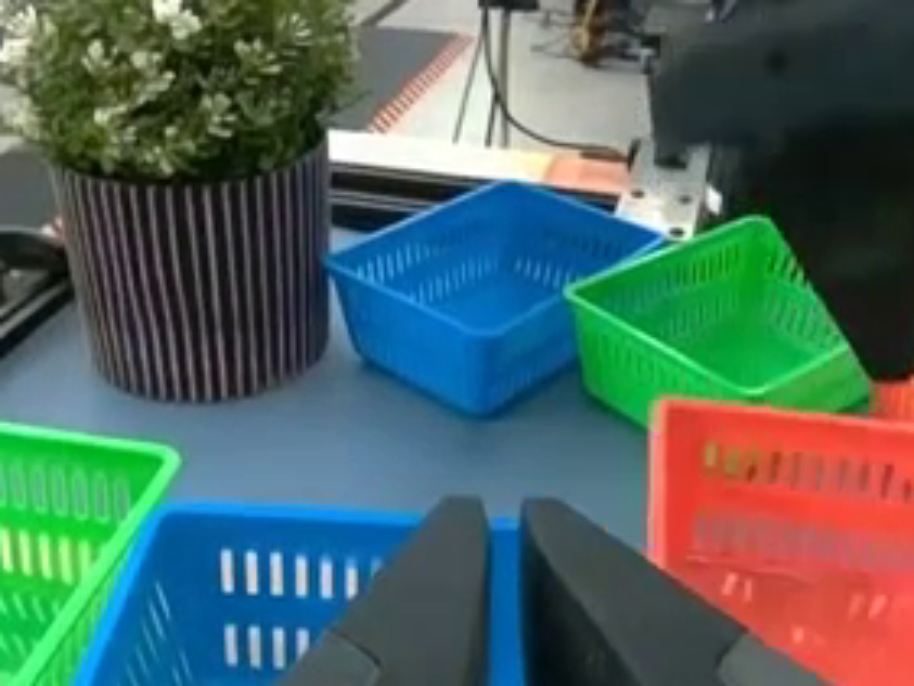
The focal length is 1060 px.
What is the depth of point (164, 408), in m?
0.51
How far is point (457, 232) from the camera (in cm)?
60.1
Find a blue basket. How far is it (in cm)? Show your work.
Pixel: (453, 281)
Edges: (362, 356), (640, 228)
Size in the image = sqrt((640 - 362)**2 + (356 - 228)**2) = 306 px
Real size ~ 17.0 cm
Depth = focal length * real size / size in the image = 1060 * 17.0 / 306 = 58.9 cm
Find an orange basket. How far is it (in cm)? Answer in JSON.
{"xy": [860, 531], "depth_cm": 34.4}
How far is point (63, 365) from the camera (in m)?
0.54
